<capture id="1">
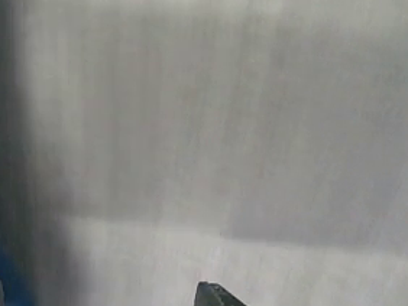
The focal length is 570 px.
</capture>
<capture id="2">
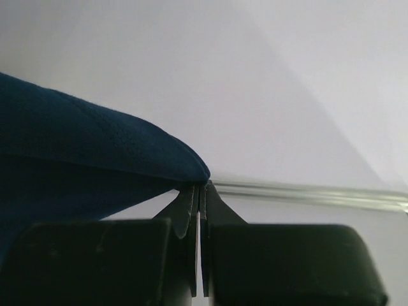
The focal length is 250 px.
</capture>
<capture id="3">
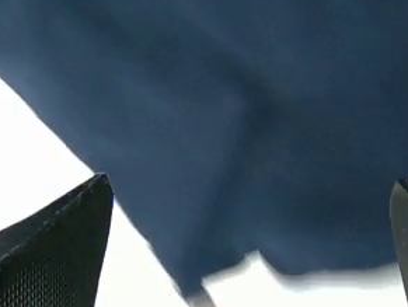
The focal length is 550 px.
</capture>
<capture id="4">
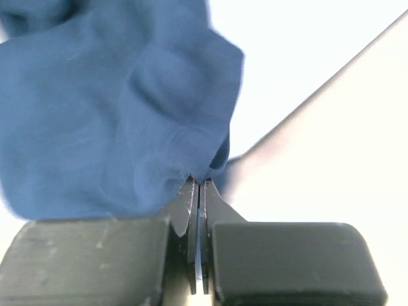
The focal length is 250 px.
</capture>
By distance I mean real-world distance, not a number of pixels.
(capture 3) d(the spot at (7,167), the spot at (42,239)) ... 17 inches
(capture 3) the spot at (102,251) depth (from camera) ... 6 inches
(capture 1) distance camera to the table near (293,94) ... 6 inches
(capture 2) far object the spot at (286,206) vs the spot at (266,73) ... the spot at (286,206)
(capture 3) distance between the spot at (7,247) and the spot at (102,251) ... 2 inches
